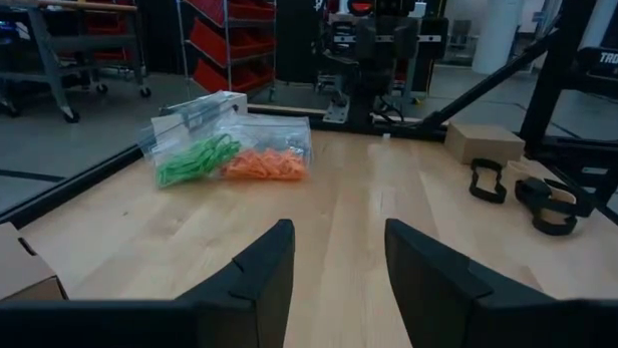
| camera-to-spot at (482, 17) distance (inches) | 188.2 |
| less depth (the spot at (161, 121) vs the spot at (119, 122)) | spot at (161, 121) |
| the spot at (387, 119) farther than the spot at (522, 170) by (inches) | 8.9 |
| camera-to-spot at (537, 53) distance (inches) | 24.7 |
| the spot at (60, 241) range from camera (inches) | 13.8 |
